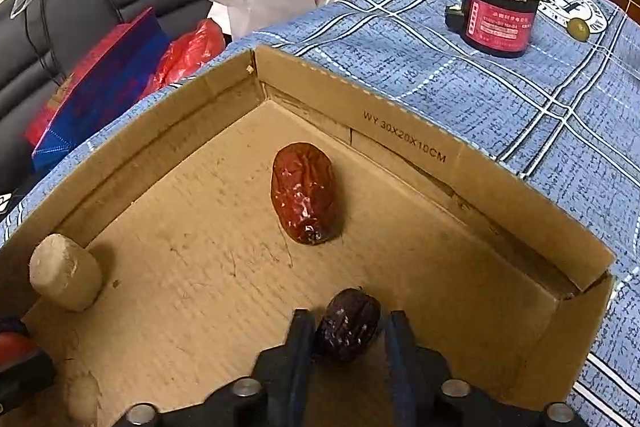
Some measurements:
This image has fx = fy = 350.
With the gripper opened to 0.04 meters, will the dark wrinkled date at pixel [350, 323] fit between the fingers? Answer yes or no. yes
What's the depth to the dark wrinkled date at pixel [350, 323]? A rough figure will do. It's about 4 inches away.
